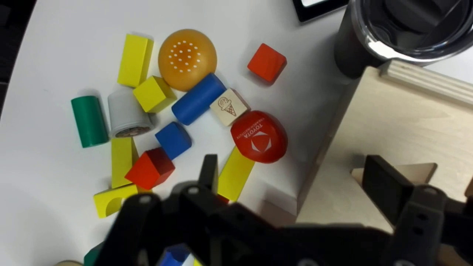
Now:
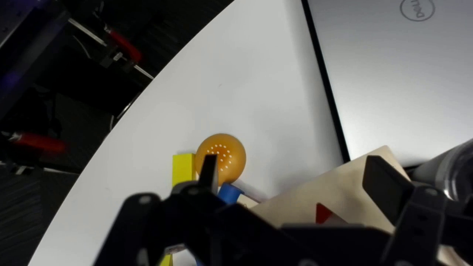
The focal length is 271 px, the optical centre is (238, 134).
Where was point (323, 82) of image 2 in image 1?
out of view
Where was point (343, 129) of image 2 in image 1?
out of view
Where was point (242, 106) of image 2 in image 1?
out of view
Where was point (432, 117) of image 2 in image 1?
out of view
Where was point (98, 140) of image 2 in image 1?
hidden
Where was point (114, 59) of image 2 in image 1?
out of view
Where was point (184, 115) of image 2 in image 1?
out of view
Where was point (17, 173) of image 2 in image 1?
out of view
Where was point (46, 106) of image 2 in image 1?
out of view
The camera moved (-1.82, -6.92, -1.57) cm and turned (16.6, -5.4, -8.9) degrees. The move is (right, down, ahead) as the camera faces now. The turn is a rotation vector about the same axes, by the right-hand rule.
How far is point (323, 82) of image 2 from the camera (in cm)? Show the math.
Match in image 1: out of view, so can't triangulate
Depth ≈ 33.9 cm
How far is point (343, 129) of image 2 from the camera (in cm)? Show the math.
Match in image 1: out of view, so can't triangulate
Depth ≈ 29.4 cm
